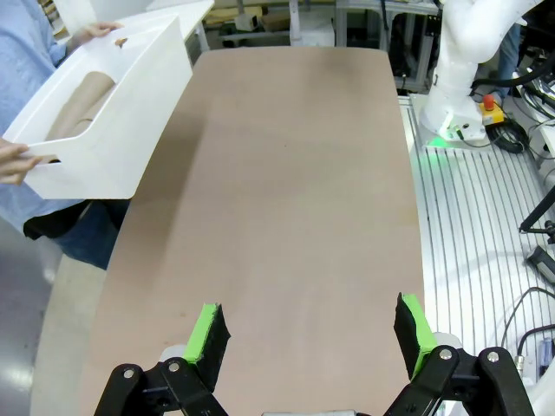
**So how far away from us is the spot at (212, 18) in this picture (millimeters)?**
2631 mm

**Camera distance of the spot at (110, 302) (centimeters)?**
52.6 cm

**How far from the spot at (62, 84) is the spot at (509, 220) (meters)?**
1.095 m

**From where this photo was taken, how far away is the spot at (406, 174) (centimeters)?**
61.2 cm

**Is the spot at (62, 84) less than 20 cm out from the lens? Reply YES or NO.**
NO

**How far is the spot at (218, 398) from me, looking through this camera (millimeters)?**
428 mm

